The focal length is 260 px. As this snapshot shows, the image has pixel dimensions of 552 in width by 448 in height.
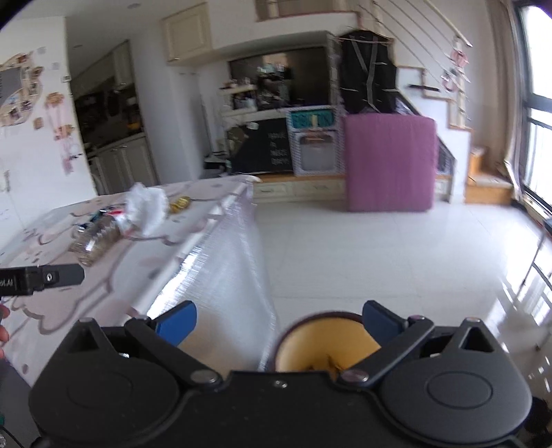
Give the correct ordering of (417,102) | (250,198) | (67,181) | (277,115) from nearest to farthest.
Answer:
(250,198) < (67,181) < (417,102) < (277,115)

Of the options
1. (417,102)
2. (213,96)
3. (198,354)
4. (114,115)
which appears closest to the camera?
(198,354)

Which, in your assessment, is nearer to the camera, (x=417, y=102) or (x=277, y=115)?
(x=417, y=102)

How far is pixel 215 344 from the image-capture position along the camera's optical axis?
461mm

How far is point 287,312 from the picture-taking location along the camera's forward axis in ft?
4.121

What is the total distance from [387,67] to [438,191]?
1.174 metres

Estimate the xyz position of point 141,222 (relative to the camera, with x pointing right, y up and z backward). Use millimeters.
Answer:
(-317, 39, -517)

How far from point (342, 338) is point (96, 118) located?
3958 millimetres

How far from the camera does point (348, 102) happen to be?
5.599 ft

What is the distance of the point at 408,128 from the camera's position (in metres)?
1.601

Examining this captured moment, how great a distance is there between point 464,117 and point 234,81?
2037 millimetres

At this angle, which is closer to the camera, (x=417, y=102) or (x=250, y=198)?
(x=250, y=198)

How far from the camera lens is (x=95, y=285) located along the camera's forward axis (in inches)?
13.79

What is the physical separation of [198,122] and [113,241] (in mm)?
2332

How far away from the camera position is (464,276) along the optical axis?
1229 mm

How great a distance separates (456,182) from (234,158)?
207.4 cm

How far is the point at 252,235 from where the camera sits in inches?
27.96

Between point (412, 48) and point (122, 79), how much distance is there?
2735 mm

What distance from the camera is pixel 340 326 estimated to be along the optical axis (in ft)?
1.861

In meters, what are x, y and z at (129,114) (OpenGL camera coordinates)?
(-1.685, 1.390, -2.236)

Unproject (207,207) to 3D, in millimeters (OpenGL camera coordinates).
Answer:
(-165, 72, -551)

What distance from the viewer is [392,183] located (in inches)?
71.52
